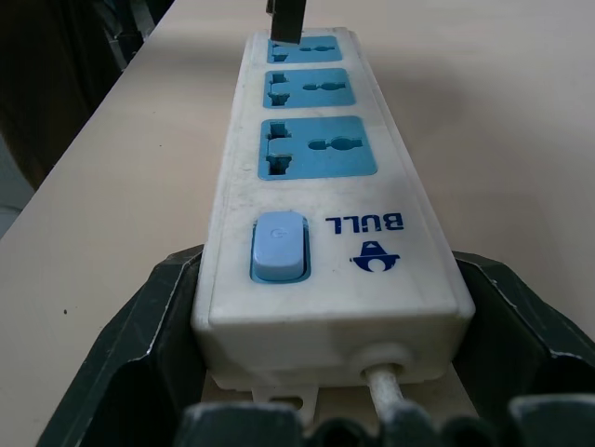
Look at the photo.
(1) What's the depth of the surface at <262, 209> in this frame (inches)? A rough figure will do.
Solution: Relative to the camera, the surface at <262, 209> sits at a depth of 3 inches.
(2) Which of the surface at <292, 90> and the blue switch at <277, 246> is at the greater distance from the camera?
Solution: From the camera's viewpoint, the farther of the surface at <292, 90> and the blue switch at <277, 246> is the surface at <292, 90>.
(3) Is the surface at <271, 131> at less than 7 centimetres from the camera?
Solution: No
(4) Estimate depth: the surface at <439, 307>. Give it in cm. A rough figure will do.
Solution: Looking through the camera, the surface at <439, 307> is about 7 centimetres away.
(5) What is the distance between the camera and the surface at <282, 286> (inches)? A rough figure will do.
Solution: The distance from the camera to the surface at <282, 286> is 3 inches.
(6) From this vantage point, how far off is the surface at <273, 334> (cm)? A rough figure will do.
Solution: The depth of the surface at <273, 334> is 7 centimetres.
